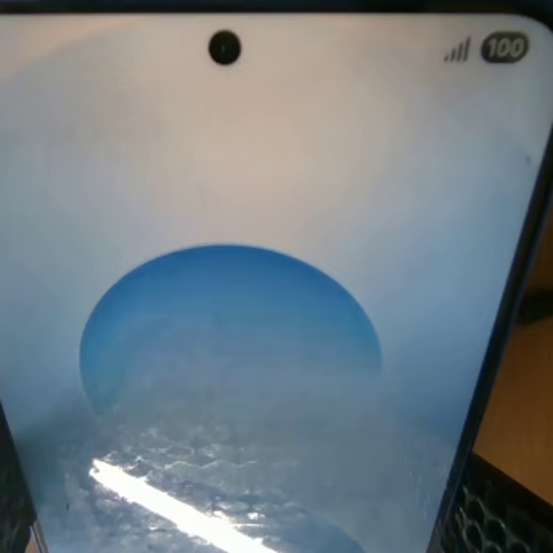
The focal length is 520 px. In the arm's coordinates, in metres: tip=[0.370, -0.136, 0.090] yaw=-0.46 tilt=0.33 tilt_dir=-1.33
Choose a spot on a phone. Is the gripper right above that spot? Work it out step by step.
Phone: pixel (235, 179)
Where the gripper would land: (239, 475)
Error right in the picture ≈ 0.000 m
Error up in the picture ≈ 0.058 m
Picture right, in the arm's axes = (cos(yaw), sin(yaw)) = (cos(-0.46), sin(-0.46)) = (0.896, -0.444)
Picture up, in the arm's axes = (-sin(yaw), cos(yaw)) = (0.444, 0.896)
Move = error right × picture right + error up × picture up = 0.000 × (0.896, -0.444) + 0.058 × (0.444, 0.896) = (0.026, 0.052) m
Goal = tip + move = (0.370, -0.136) + (0.026, 0.052) = (0.396, -0.084) m
Distance to move = √(0.026² + 0.052²) = 0.058 m
Lined up (within 0.02 m)? 0.058 ≥ 0.02, so no
